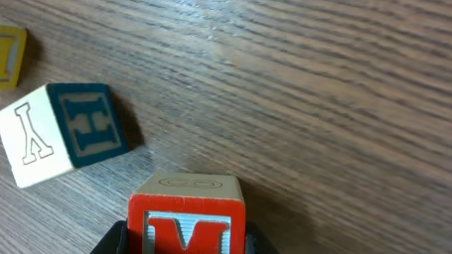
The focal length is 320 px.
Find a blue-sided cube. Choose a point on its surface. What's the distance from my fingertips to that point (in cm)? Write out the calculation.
Where the fingertips would meet: pixel (188, 238), depth ≈ 9.5 cm
Blue-sided cube: pixel (93, 136), depth ≈ 11.3 cm
Forward = object depth - fingertip depth = 11.3 - 9.5 = 1.8 cm
Right of the fingertips ≈ -3.3 cm
Down from the fingertips ≈ -2.9 cm
Straight-line distance = √(forward² + right² + down²) = √(1.8² + (-3.3)² + (-2.9)²) = 4.7 cm
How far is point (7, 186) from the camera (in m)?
0.167
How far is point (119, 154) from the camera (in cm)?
12.2
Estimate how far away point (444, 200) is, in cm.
8.5
